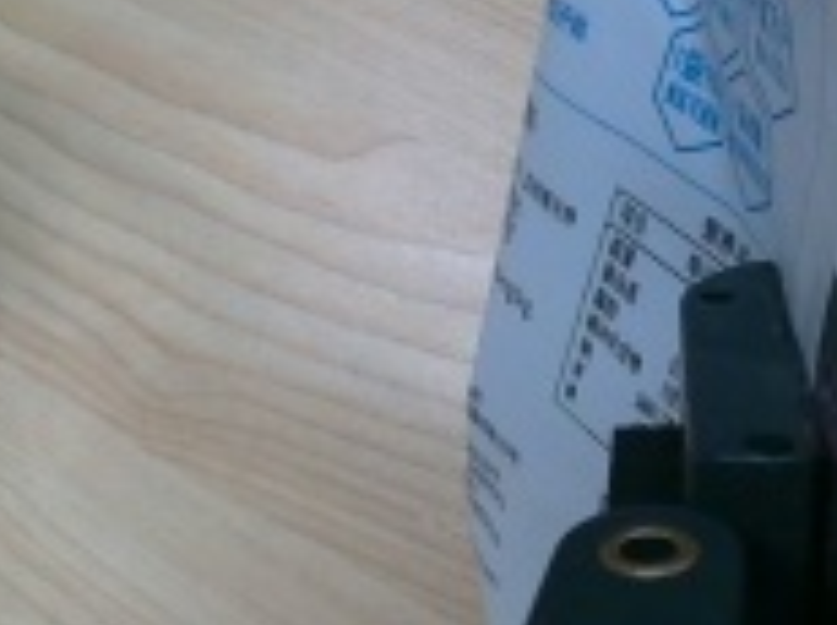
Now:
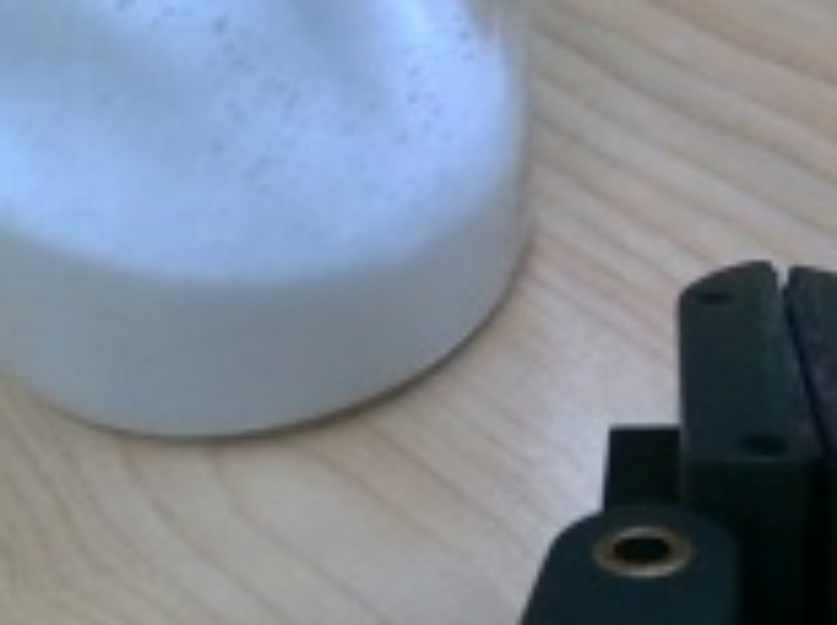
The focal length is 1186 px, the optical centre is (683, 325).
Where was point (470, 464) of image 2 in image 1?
out of view
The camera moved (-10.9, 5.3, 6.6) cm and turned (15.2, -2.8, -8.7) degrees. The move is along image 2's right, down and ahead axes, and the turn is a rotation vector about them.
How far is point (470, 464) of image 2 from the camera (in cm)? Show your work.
Match in image 1: out of view, so can't triangulate
Depth by eye ≈ 14.7 cm
